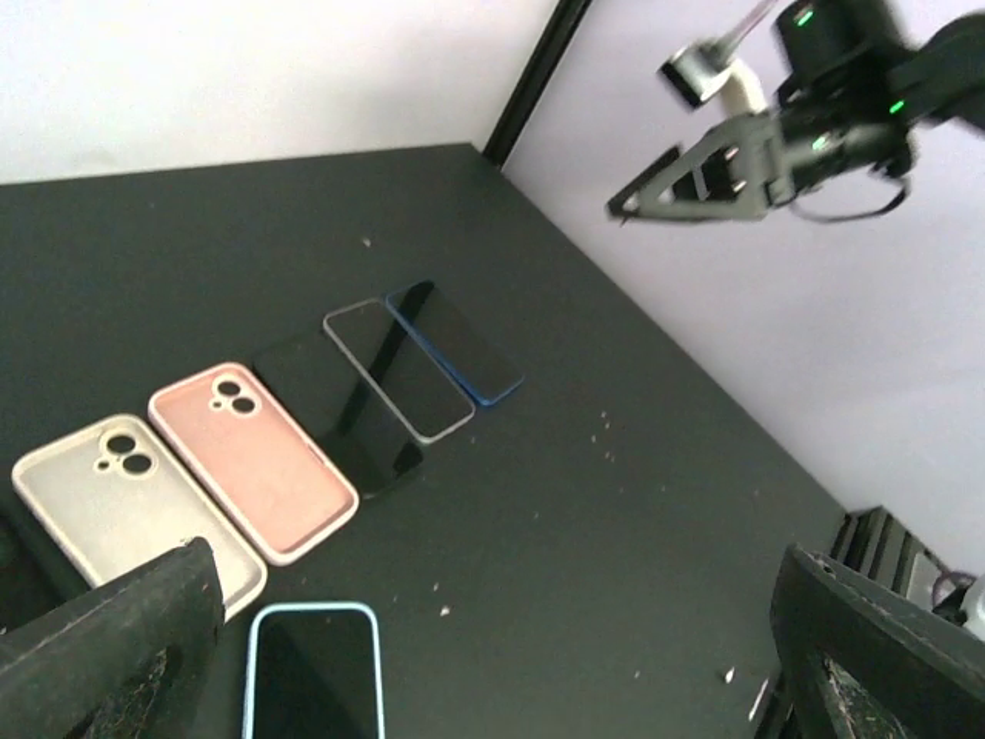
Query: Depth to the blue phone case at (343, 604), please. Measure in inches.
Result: about 15.0 inches
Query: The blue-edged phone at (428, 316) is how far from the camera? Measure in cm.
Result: about 60.5 centimetres
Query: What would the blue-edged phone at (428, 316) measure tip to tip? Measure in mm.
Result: about 148 millimetres
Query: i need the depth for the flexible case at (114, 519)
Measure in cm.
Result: about 35.7 centimetres
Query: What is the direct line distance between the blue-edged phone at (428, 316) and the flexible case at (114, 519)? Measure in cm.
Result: about 32.9 centimetres
